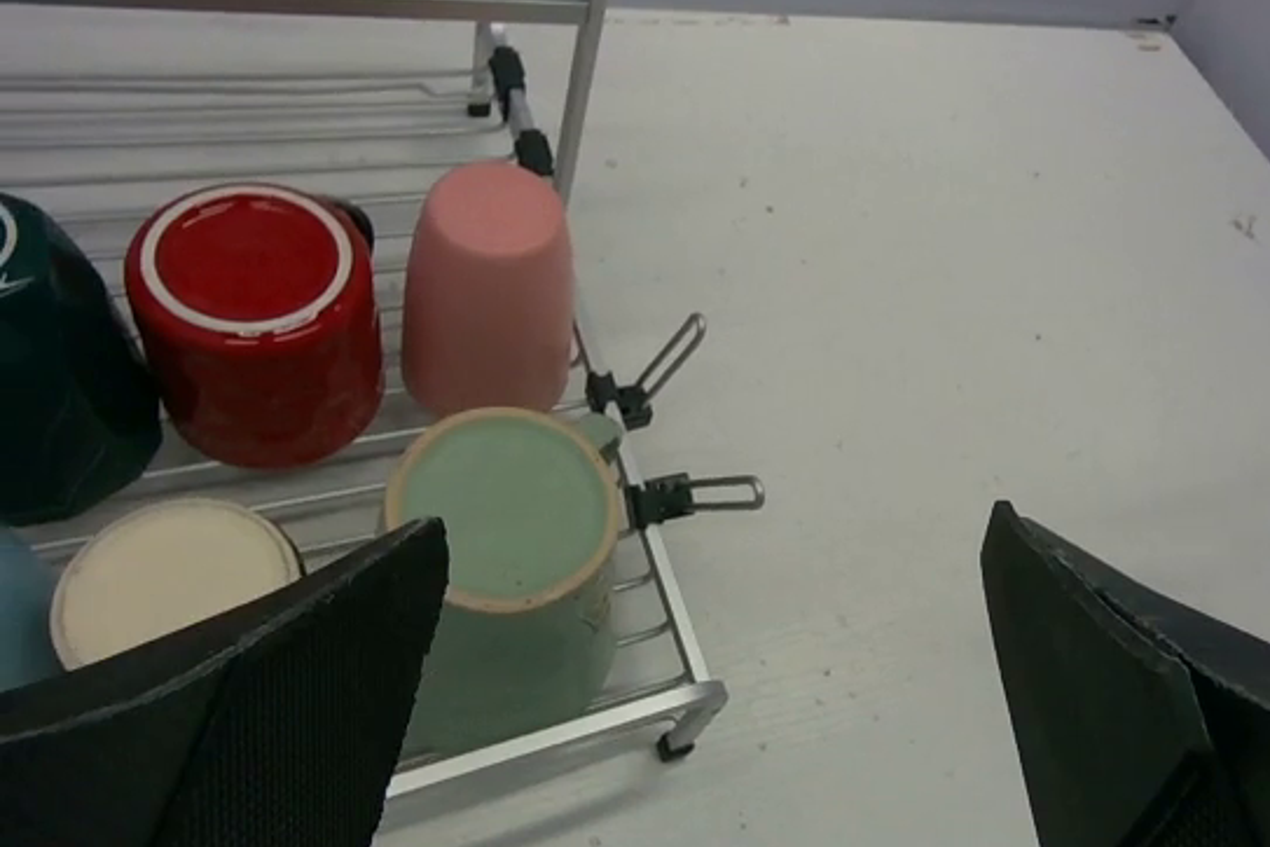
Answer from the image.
So how far is the pink cup at <487, 286> from the cream-bottomed cup at <169, 576>, in metres? Number only.
Answer:
0.145
Compute the real length of the red mug at <253, 314>. (in metres) Number only.
Answer:
0.113
How far do you reckon the green cup at <504, 548> is from the dark green mug at <47, 373>, in metres? Number only.
Answer:
0.166
Identify the one closer to the camera: the pink cup at <487, 286> or the green cup at <504, 548>.
Answer:
green cup
